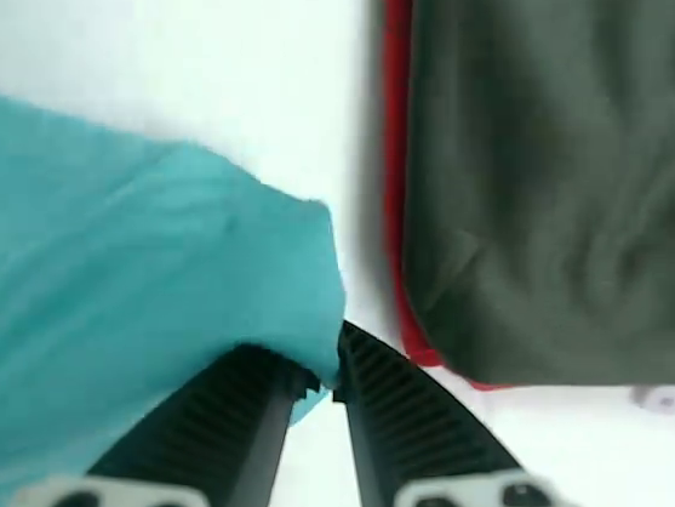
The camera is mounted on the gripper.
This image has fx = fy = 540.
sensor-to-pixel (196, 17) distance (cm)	17
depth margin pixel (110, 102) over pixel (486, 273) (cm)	3
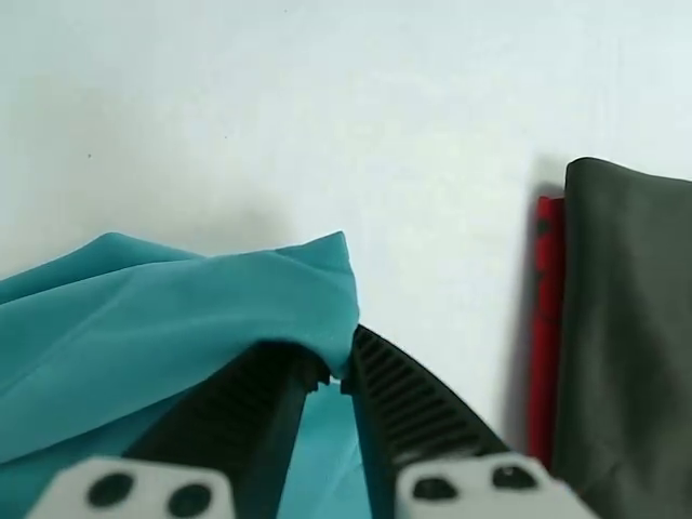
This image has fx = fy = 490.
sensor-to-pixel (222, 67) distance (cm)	24
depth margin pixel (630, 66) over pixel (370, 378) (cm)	13
